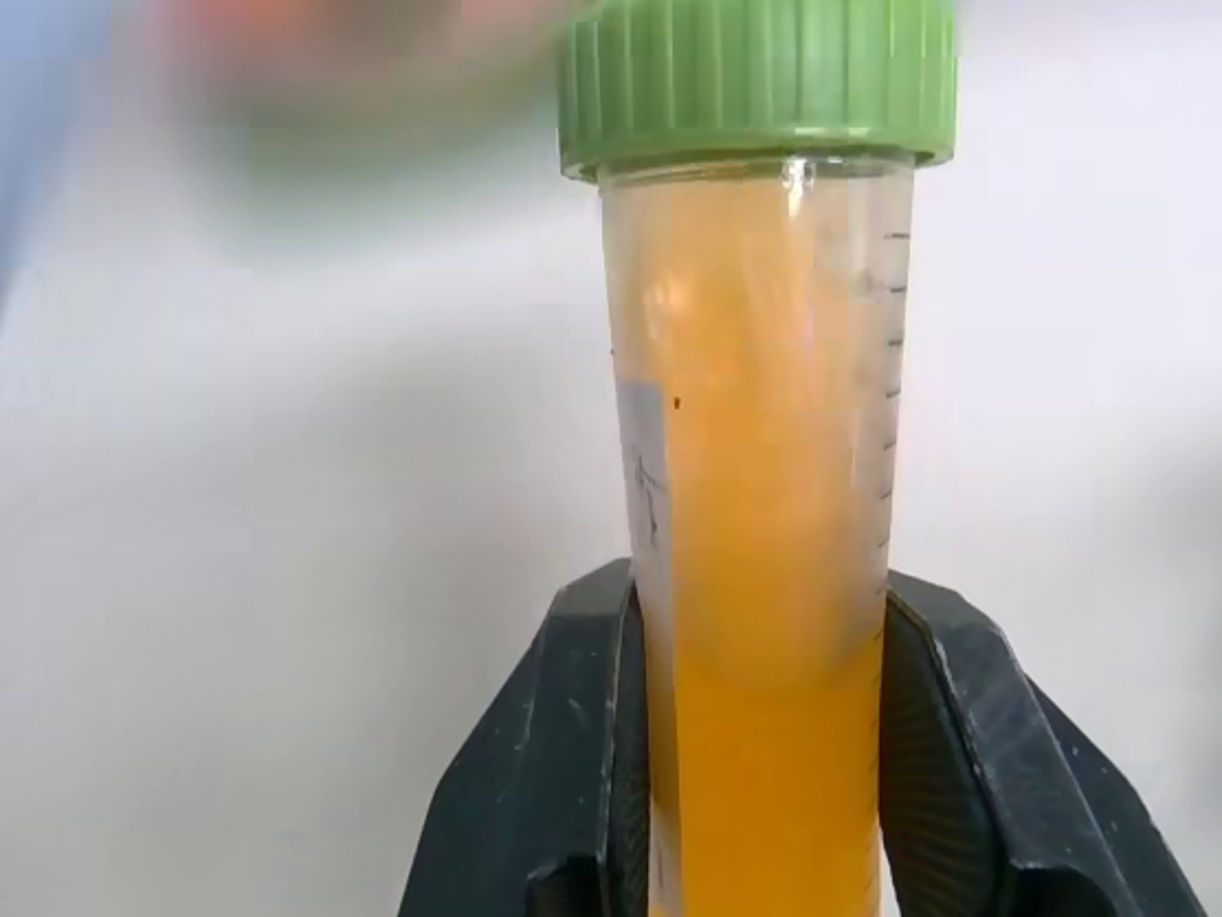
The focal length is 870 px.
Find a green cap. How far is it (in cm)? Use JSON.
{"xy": [675, 73], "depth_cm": 6.0}
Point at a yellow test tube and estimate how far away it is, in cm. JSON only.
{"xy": [752, 128], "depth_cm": 6.0}
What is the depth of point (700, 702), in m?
0.08
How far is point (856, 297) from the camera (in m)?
0.07
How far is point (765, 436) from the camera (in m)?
0.07
